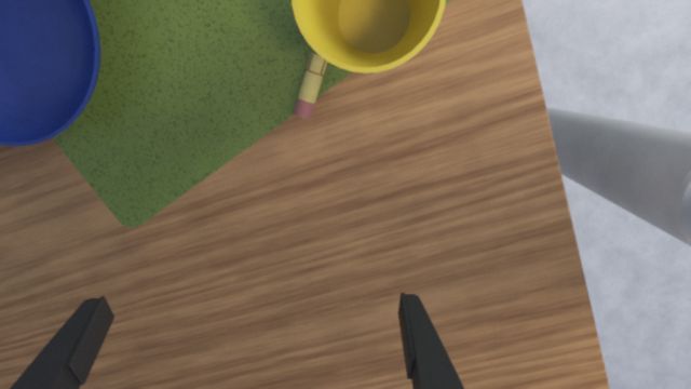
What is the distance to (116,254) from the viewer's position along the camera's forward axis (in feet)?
1.38

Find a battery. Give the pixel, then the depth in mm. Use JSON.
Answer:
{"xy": [310, 85], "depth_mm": 350}

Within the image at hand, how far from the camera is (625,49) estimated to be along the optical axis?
1.05m

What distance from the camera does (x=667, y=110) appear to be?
107.3 cm

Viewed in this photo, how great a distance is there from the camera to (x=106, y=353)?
0.45 metres

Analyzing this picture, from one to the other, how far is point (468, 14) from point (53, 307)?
0.47 metres

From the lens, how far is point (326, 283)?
407 mm

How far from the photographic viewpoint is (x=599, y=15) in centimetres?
103.7

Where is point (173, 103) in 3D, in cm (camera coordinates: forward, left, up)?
(37.9, 14.6, 7.8)

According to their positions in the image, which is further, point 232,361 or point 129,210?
point 232,361

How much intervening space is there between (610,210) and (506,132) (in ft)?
3.16

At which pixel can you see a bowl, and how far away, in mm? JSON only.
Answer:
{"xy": [45, 67], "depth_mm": 379}

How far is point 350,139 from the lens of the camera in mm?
372

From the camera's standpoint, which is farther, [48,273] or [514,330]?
[48,273]

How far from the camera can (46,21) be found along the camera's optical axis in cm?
36.9

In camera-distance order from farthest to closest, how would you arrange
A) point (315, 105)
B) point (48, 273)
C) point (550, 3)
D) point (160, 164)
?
1. point (550, 3)
2. point (48, 273)
3. point (160, 164)
4. point (315, 105)

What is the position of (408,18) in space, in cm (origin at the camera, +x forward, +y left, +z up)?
(34.1, -4.8, 13.4)

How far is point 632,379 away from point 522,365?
1.12 m

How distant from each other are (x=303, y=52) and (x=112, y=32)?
16.1 cm

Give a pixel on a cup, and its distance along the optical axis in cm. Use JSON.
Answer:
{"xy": [367, 30], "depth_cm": 34.6}
